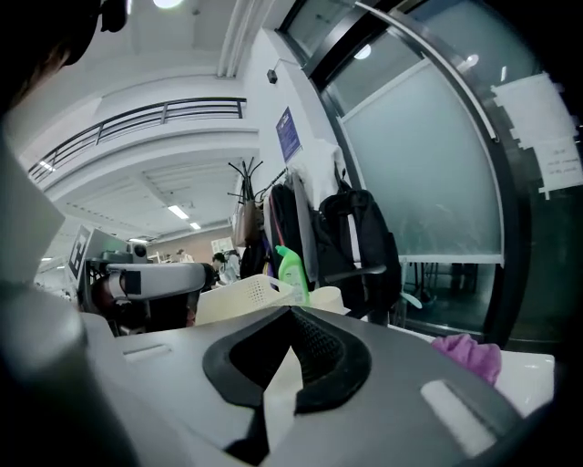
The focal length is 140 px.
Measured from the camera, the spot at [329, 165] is 643 millimetres away.
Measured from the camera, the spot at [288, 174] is 865 millimetres away.
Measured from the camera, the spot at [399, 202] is 801 millimetres away.
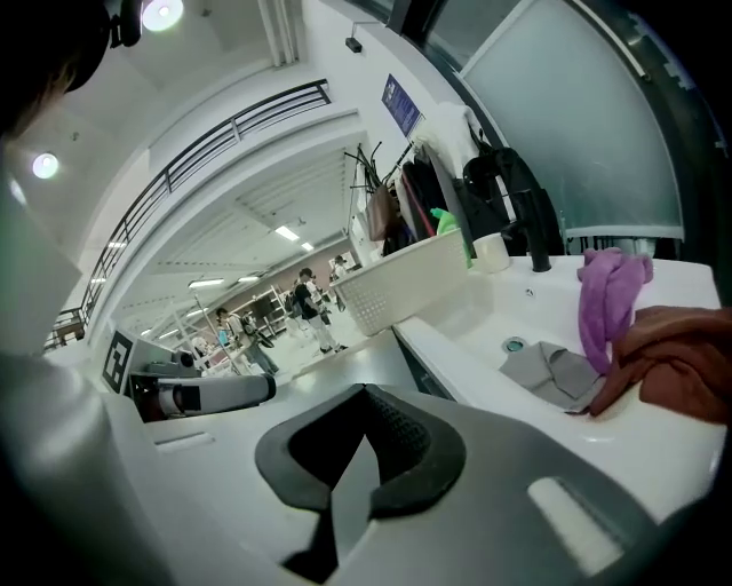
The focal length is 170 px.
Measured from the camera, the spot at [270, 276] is 4328 millimetres away.
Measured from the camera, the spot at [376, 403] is 90 millimetres away.
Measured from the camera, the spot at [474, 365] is 195 millimetres away.
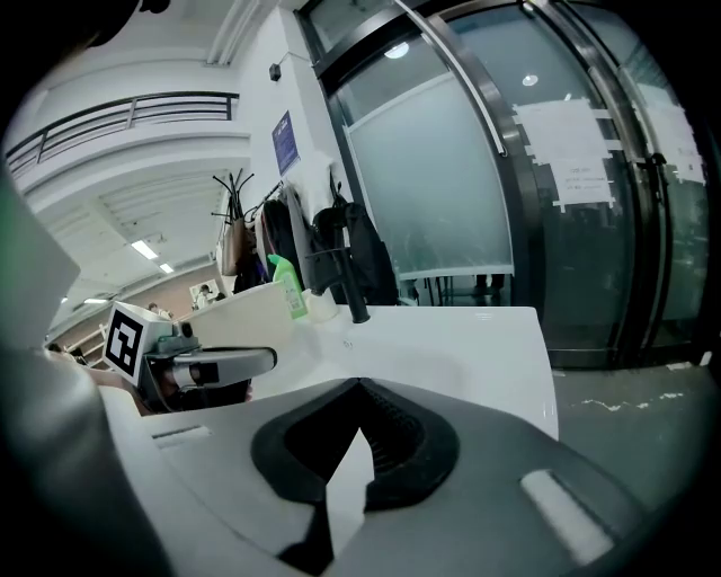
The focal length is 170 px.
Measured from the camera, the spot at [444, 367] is 231 millimetres away.
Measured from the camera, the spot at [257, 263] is 949 millimetres away.
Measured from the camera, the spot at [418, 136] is 810 millimetres away.
